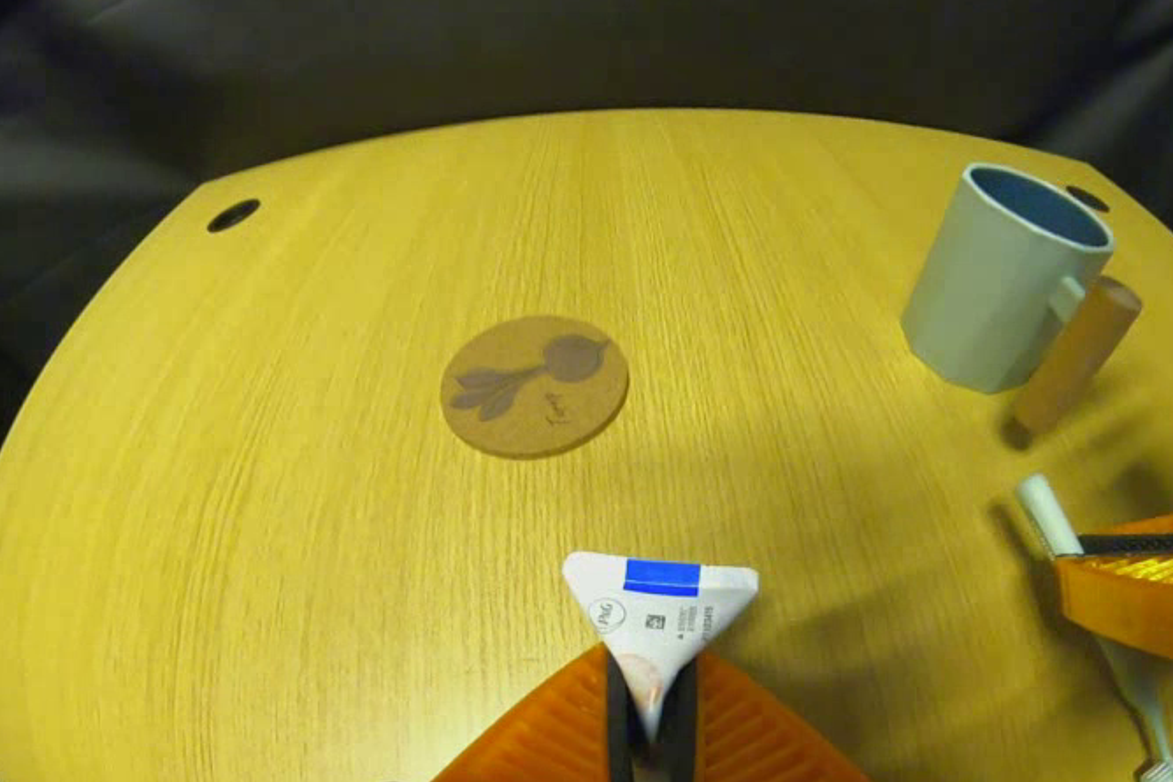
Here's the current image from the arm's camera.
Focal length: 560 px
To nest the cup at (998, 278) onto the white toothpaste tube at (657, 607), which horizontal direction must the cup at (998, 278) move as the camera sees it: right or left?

left

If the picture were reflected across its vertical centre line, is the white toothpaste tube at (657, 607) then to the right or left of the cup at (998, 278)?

right

